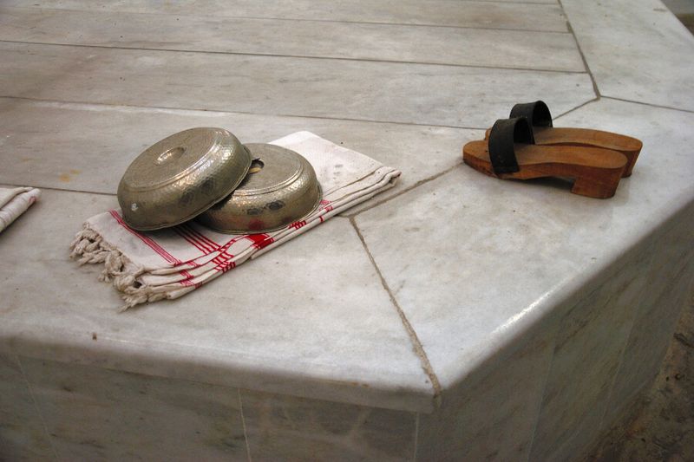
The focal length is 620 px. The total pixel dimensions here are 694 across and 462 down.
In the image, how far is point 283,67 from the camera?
7.00 feet

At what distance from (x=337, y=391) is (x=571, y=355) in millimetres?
579

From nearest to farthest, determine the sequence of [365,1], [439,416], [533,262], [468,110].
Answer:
[439,416] → [533,262] → [468,110] → [365,1]

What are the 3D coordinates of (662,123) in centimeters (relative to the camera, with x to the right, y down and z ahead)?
(87, -30, 171)

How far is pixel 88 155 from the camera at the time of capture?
158 centimetres

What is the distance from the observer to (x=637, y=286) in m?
1.39

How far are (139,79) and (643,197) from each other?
155cm

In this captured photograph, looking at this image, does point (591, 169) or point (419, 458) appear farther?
point (591, 169)

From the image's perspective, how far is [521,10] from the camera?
2725 mm

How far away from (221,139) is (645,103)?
129cm

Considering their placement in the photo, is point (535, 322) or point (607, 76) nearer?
point (535, 322)

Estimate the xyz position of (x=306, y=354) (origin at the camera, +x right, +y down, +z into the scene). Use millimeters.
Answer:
(-63, 191, 961)

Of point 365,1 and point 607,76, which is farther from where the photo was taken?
point 365,1

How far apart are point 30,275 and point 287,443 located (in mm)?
562

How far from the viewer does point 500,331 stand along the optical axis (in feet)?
3.28

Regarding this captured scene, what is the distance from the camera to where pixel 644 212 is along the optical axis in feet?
4.29

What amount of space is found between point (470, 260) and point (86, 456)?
2.66 feet

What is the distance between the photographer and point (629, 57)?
219cm

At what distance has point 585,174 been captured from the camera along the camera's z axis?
52.5 inches

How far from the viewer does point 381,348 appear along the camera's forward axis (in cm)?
97

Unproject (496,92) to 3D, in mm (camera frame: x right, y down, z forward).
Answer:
(467, -433, 1936)

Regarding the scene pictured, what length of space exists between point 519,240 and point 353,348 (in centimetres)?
45

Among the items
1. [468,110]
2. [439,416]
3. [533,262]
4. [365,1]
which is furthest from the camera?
[365,1]
